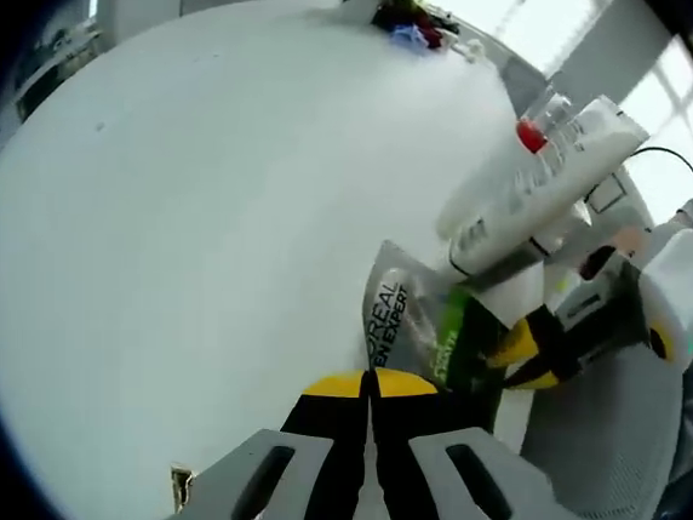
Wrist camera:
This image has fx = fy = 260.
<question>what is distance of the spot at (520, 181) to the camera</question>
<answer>Approximately 0.12 m.</answer>
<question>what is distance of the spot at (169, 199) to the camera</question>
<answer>Approximately 0.17 m.</answer>
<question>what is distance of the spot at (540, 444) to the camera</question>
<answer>Approximately 0.15 m.</answer>
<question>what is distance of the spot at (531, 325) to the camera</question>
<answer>Approximately 0.14 m.</answer>
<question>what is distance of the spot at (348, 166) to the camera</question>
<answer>Approximately 0.23 m.</answer>
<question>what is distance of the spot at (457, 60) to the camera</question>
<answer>Approximately 0.67 m.</answer>
